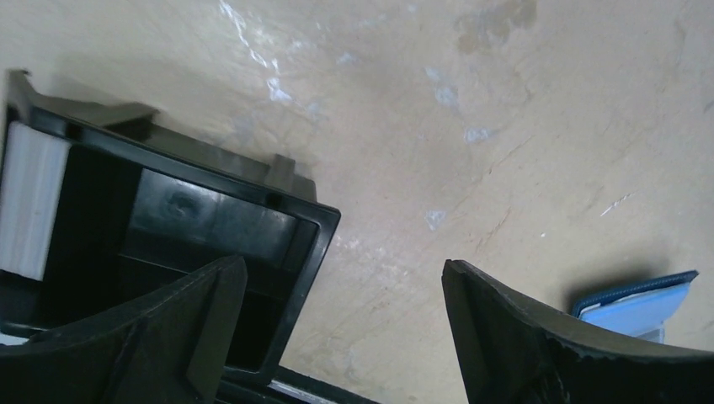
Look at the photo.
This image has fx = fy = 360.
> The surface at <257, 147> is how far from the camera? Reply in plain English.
The distance from the camera to the surface at <257, 147> is 10 in.
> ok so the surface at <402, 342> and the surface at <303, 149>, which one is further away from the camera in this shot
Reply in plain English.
Between the surface at <303, 149> and the surface at <402, 342>, the one that lies farther from the camera is the surface at <402, 342>.
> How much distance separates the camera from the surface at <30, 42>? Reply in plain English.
The scene depth at the surface at <30, 42> is 8 in.
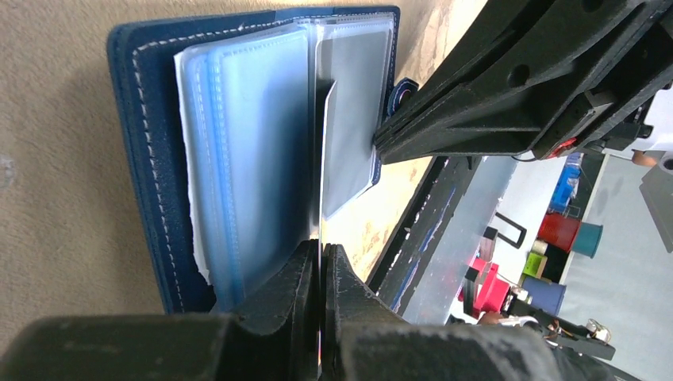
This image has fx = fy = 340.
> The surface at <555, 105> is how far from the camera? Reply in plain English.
The distance from the camera to the surface at <555, 105> is 6 in.
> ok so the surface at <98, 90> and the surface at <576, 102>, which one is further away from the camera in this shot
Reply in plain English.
Between the surface at <576, 102> and the surface at <98, 90>, the one that lies farther from the camera is the surface at <576, 102>.
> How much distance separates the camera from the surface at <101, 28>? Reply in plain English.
The scene depth at the surface at <101, 28> is 3 in.
